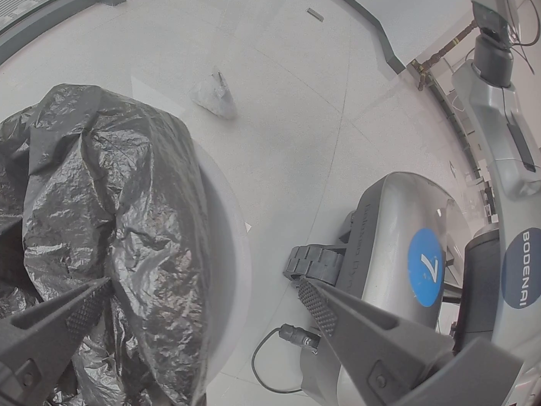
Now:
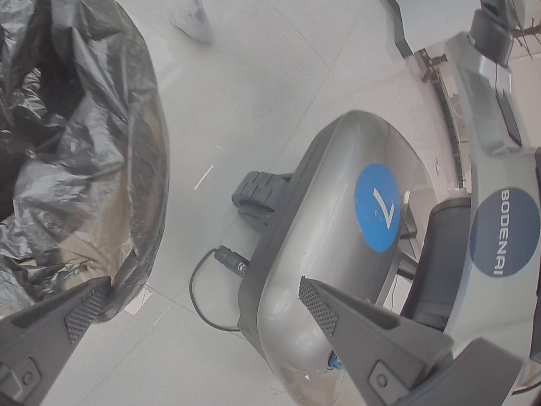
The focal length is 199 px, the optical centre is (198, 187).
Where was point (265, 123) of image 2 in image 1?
[299, 188]
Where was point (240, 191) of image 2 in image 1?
[294, 268]
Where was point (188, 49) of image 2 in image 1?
[216, 128]
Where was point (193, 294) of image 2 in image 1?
[255, 369]
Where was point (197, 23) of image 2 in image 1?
[224, 104]
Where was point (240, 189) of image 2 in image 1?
[293, 266]
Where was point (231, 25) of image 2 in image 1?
[249, 94]
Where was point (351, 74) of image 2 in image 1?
[360, 112]
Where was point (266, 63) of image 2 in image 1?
[287, 126]
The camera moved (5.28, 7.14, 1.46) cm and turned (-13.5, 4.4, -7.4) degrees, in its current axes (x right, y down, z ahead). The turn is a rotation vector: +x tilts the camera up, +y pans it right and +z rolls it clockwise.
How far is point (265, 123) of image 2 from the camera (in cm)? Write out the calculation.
Same point in image 1: (299, 188)
Lens distortion: too large to triangulate
Depth ≈ 42.4 cm
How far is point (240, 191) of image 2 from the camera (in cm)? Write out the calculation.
Same point in image 1: (294, 268)
Lens distortion: too large to triangulate
Depth ≈ 32.6 cm
